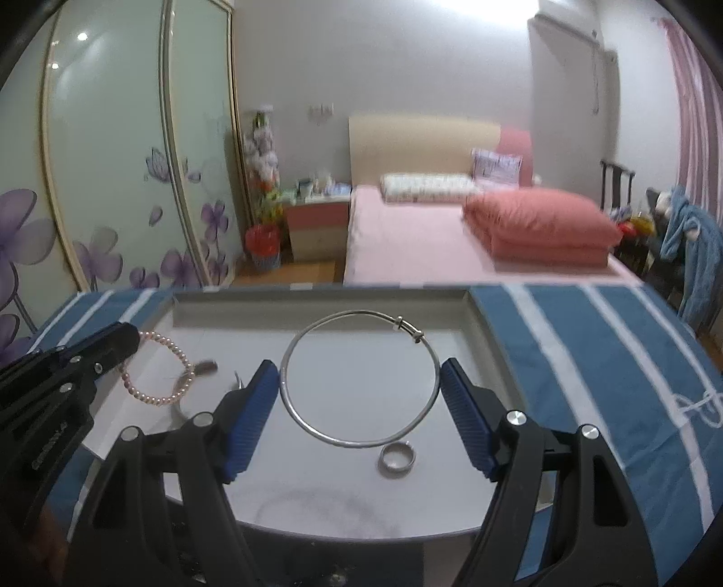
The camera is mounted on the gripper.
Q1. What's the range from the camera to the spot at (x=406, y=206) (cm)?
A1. 158.6 centimeters

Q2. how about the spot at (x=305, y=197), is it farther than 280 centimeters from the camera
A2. no

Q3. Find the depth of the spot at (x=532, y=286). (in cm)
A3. 30.4 centimeters

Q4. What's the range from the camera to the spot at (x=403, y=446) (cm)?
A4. 15.2 centimeters

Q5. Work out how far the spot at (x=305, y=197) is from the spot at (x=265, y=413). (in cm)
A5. 190.9 centimeters

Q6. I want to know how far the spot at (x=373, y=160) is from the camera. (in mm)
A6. 1860 millimeters

